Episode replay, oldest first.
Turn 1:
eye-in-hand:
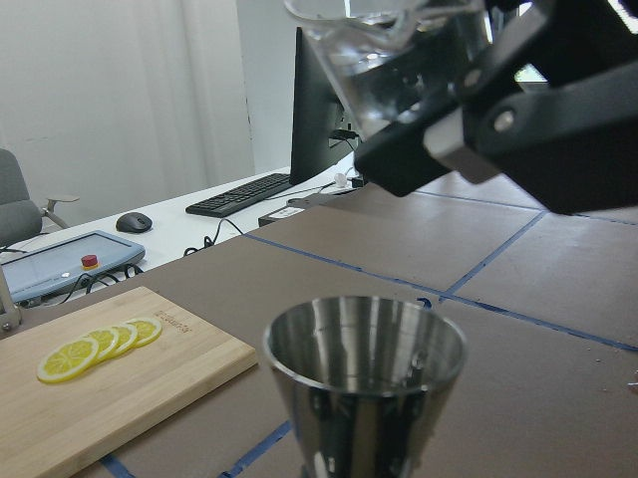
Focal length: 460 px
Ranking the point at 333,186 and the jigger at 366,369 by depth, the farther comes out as the point at 333,186.
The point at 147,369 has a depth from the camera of forty-four centimetres.
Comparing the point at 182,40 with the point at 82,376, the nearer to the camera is the point at 82,376.
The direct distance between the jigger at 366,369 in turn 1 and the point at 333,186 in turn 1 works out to one hundred twenty-eight centimetres.
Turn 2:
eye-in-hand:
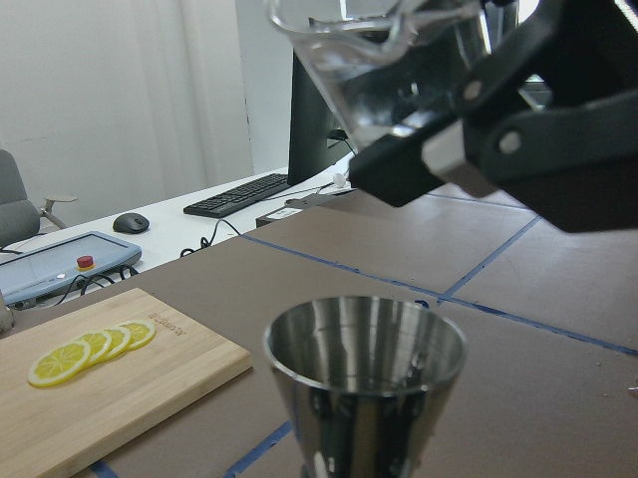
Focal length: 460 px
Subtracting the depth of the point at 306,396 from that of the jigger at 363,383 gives seven centimetres.
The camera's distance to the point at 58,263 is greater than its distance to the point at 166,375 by fifty-two centimetres.
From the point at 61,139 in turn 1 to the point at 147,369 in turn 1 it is two hundred thirty-two centimetres.
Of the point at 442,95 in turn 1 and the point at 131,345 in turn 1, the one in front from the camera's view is the point at 442,95 in turn 1.
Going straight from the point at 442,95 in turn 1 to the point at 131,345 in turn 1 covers forty-five centimetres.
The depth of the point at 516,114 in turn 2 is twelve centimetres.
